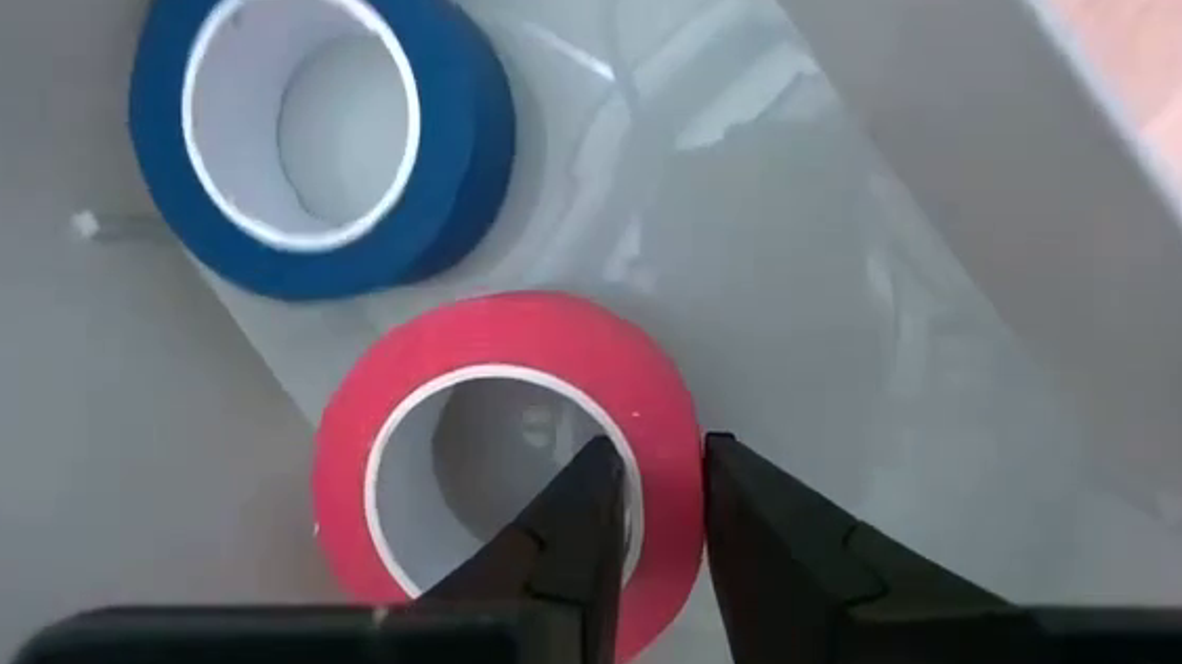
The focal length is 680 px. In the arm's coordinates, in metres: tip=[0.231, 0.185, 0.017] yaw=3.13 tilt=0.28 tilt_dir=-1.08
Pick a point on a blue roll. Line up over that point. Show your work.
Blue roll: at (318, 127)
Where the gripper would land: (658, 457)
Gap right in the picture ≈ -0.068 m
Gap up in the picture ≈ 0.058 m
Picture right, in the arm's axes = (cos(yaw), sin(yaw)) = (cos(3.13), sin(3.13)) = (-1.000, 0.012)
Picture up, in the arm's axes = (-sin(yaw), cos(yaw)) = (-0.012, -1.000)
Move = gap right × picture right + gap up × picture up = -0.068 × (-1.000, 0.012) + 0.058 × (-0.012, -1.000) = (0.067, -0.059) m
Target = tip + move = (0.231, 0.185) + (0.067, -0.059) = (0.298, 0.126) m
Distance to move = √(0.067² + (-0.059)²) = 0.089 m
Already lined up (within 0.02 m)? 0.089 ≥ 0.02, so no
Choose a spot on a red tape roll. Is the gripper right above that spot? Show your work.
Red tape roll: at (507, 469)
Where the gripper would land: (658, 457)
Gap right in the picture ≈ -0.032 m
Gap up in the picture ≈ -0.009 m
Picture right, in the arm's axes = (cos(yaw), sin(yaw)) = (cos(3.13), sin(3.13)) = (-1.000, 0.012)
Picture up, in the arm's axes = (-sin(yaw), cos(yaw)) = (-0.012, -1.000)
Move = gap right × picture right + gap up × picture up = -0.032 × (-1.000, 0.012) + (-0.009) × (-0.012, -1.000) = (0.032, 0.009) m
Target = tip + move = (0.231, 0.185) + (0.032, 0.009) = (0.263, 0.194) m
Distance to move = √(0.032² + 0.009²) = 0.033 m
Lined up (within 0.02 m)? 0.033 ≥ 0.02, so no
